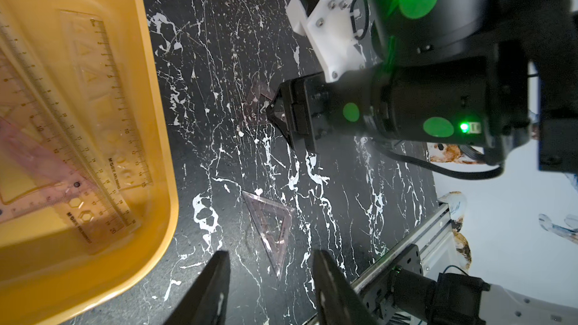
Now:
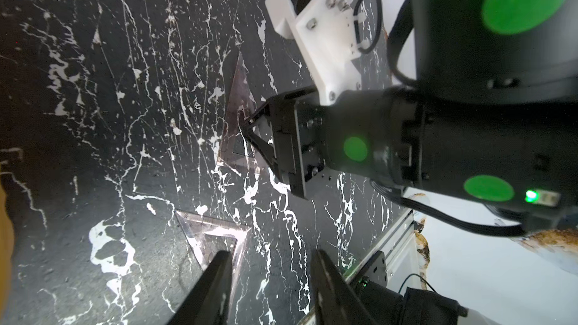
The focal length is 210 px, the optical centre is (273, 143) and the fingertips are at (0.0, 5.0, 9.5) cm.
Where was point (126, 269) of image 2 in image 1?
[213, 228]
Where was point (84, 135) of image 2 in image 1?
[189, 137]
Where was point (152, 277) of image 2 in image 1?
[228, 236]
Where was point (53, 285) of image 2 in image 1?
[175, 232]
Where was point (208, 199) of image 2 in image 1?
[263, 184]
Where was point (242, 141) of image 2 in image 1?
[285, 141]
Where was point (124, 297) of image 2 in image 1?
[212, 248]
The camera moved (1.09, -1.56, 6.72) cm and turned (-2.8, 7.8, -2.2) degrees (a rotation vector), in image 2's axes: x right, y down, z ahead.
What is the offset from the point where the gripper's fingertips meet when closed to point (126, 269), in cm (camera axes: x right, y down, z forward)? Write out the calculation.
In image 1: (213, 228)
Lens distortion: small
Without the rotation = (213, 228) rotated by (2.8, -7.8, 2.2) degrees = (179, 217)
Disparity in x = 179 − 126 = 53 px
Pixels from centre = 179 − 273 = -94 px
Depth = (focal length × move right − pixels from centre × move ahead) / disparity = (210 × 1.09 − (-94) × 6.72) / 53 = (228.9 − (-631.68)) / 53 = 860.58 / 53 = 16.2 cm
Right of the camera ≈ -11.3 cm
Down from the camera ≈ 9.1 cm
Offset = (right, down, depth) − fingertips = (-11.3, 9.1, 16.2) − (0.0, 5.0, 9.5) = (-11.3, 4.1, 6.7) cm
Between the fingers? no
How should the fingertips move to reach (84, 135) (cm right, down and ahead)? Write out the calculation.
In image 1: (189, 137)
Lens distortion: small
Without the rotation = (189, 137) rotated by (2.8, -7.8, 2.2) degrees = (154, 122)
Disparity in x = 154 − 84 = 70 px
Pixels from centre = 154 − 273 = -119 px
Depth = (focal length × move right − pixels from centre × move ahead) / disparity = (210 × 1.09 − (-119) × 6.72) / 70 = (228.9 − (-799.68)) / 70 = 1028.58 / 70 = 14.7 cm
Right of the camera = (x − centre x) × depth / focal length = (84 − 273) × 14.7 / 210 = -13.2 cm
Down from the camera = (y − centre y) × depth / focal length = (135 − 143) × 14.7 / 210 = -0.6 cm
Offset = (right, down, depth) − fingertips = (-13.2, -0.6, 14.7) − (0.0, 5.0, 9.5) = (-13.2, -5.6, 5.2) cm
Between the fingers? no
